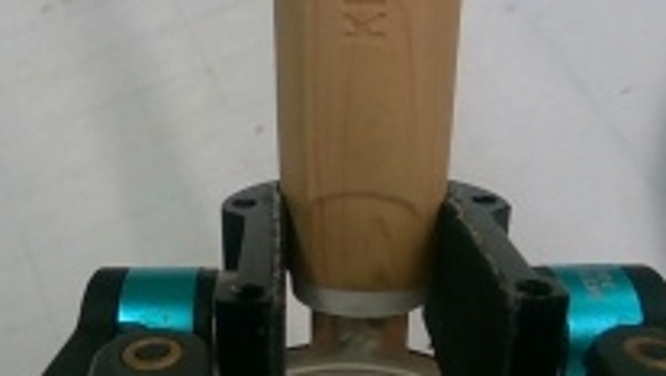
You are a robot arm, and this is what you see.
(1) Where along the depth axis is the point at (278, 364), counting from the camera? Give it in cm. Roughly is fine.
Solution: 8 cm.
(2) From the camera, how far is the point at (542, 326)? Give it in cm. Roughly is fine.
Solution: 8 cm.
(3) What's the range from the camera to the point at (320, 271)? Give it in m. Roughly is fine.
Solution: 0.10 m.
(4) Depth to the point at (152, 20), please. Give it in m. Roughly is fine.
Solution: 0.23 m.
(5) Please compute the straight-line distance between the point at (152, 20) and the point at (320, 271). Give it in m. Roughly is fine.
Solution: 0.16 m.
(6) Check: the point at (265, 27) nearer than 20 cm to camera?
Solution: No.
